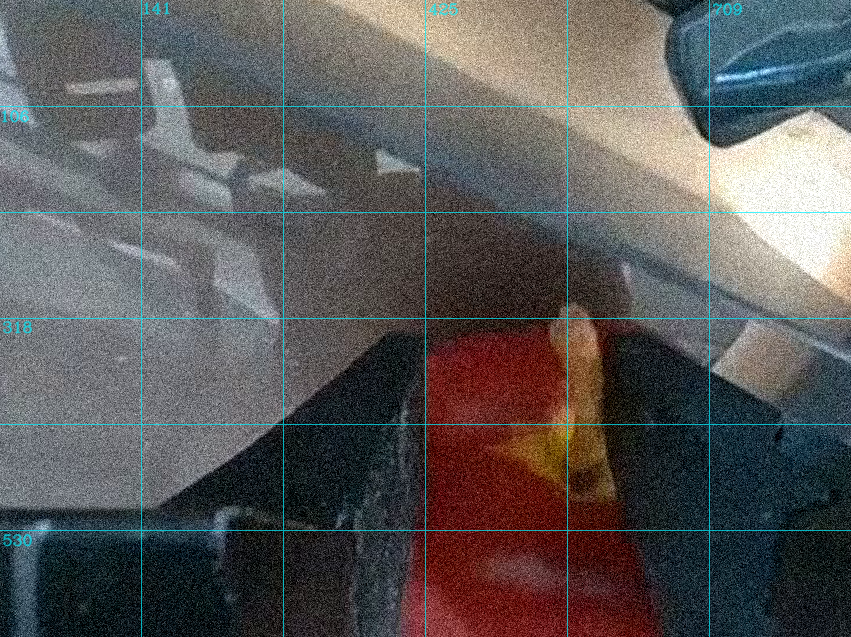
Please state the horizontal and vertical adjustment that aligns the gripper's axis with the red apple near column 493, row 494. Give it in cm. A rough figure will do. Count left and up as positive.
(1, -1)

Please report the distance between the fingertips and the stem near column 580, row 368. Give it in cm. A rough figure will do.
1

